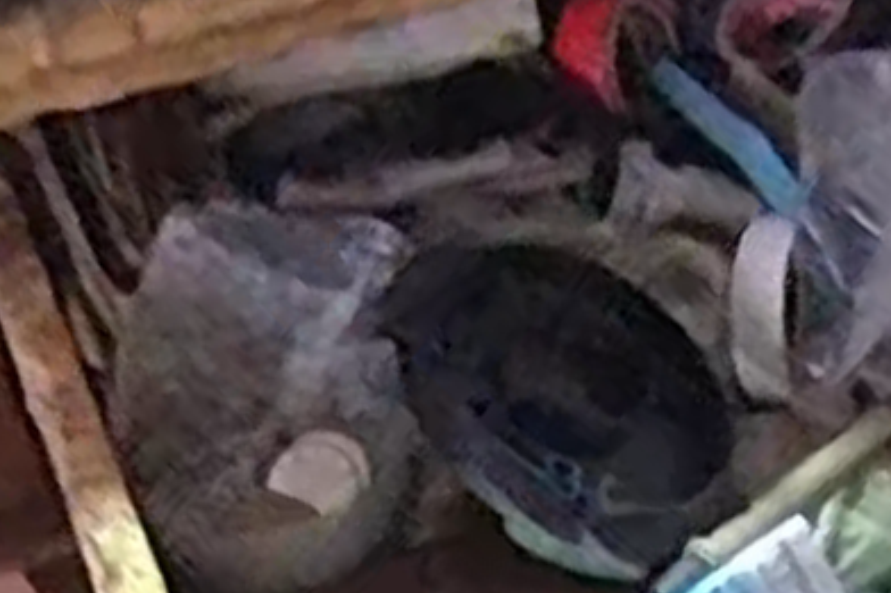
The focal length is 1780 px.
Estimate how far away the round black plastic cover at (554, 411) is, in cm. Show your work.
Edge pixels: (413, 254), (682, 552)
Real span: about 10.6 cm
Apparent span = sqrt((682 - 413)^2 + (552 - 254)^2) = 401 px
Distance from the camera = focal length * real span / apparent span = 1780 * 10.6 / 401 = 47.1 cm
